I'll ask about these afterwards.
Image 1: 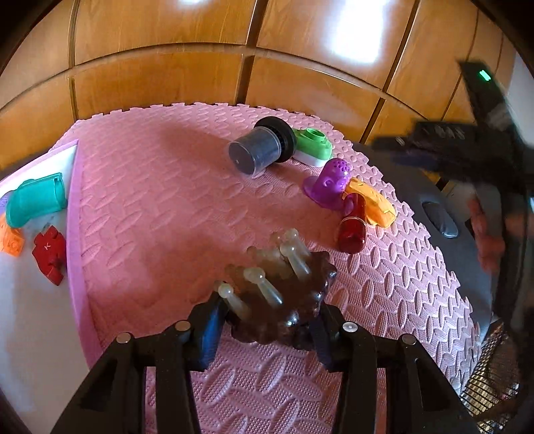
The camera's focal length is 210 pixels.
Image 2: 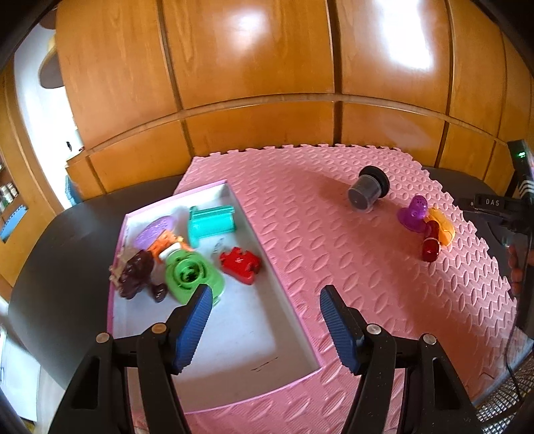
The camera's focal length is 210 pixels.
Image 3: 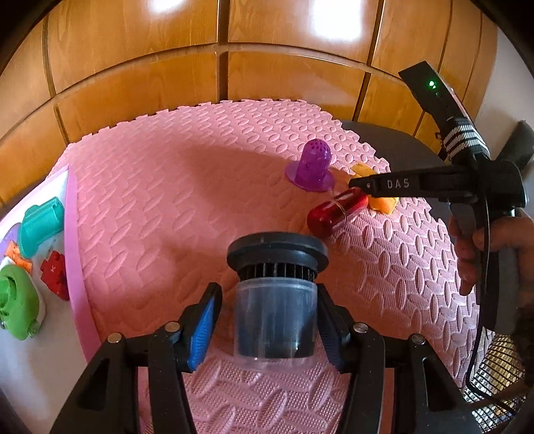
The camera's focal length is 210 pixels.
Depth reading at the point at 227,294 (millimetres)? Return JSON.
{"answer_mm": 131}
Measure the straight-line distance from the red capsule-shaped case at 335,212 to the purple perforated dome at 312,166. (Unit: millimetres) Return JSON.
{"answer_mm": 61}
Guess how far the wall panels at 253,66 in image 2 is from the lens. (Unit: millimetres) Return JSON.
{"answer_mm": 339}
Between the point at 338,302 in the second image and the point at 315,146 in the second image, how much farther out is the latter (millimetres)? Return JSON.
{"answer_mm": 383}
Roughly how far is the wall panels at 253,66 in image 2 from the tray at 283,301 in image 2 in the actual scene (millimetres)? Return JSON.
{"answer_mm": 453}
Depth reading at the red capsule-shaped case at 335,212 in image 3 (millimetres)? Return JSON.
{"answer_mm": 157}
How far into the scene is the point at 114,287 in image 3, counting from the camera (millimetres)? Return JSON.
{"answer_mm": 119}
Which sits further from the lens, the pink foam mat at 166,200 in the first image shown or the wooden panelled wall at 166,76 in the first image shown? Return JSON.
{"answer": "wooden panelled wall"}
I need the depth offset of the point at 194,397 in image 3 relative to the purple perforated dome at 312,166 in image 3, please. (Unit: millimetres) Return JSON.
{"answer_mm": -106}
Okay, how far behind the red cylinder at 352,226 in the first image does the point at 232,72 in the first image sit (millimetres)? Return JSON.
{"answer_mm": 149}
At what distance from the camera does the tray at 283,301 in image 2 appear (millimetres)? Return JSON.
{"answer_mm": 182}
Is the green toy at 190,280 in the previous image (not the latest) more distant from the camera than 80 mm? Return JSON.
{"answer": true}
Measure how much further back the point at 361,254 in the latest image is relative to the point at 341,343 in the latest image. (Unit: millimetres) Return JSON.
{"answer_mm": 92}
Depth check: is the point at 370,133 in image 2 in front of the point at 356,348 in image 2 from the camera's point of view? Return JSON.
{"answer": false}
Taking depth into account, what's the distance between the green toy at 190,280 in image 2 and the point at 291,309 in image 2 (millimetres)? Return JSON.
{"answer_mm": 99}
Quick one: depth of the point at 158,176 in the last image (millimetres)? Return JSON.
{"answer_mm": 199}
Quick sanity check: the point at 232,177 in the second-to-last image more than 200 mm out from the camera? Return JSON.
{"answer": true}
